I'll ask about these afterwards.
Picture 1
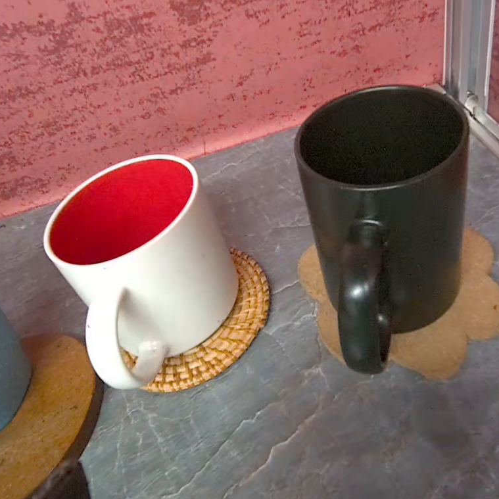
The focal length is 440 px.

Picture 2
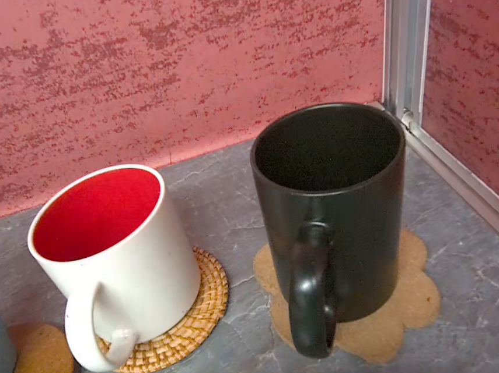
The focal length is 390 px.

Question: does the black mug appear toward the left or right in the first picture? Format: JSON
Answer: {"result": "right"}

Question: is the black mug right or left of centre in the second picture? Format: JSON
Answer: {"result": "right"}

